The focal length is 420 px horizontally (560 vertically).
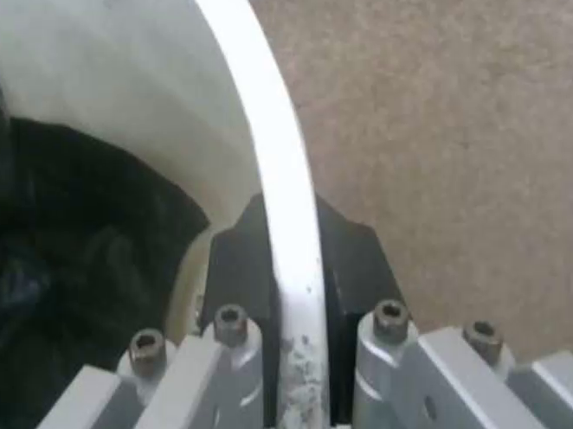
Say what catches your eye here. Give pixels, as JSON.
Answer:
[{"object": "trash bin", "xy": [267, 120]}]

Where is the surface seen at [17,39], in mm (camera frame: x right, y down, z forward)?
(-124, -61, 184)

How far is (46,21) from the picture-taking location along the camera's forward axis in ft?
0.585

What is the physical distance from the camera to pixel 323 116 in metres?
0.443

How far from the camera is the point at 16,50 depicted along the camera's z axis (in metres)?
0.188

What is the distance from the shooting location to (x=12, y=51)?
0.616 ft

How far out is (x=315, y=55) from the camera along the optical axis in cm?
45.3

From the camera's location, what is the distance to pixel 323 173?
1.395 feet

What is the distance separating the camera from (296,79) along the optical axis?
1.489ft

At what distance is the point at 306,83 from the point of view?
17.80 inches
